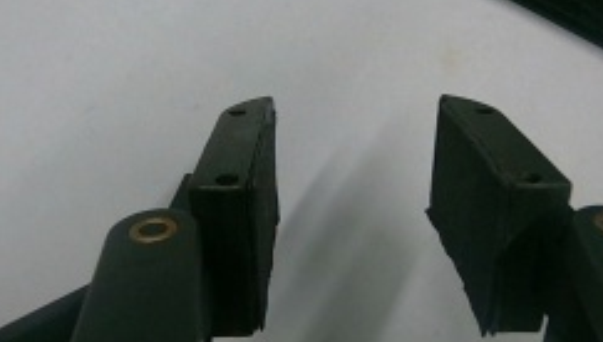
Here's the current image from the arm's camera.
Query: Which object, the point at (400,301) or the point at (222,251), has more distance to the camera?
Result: point at (400,301)
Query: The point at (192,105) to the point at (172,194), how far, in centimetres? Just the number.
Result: 2.3
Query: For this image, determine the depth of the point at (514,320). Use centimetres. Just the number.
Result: 8.1
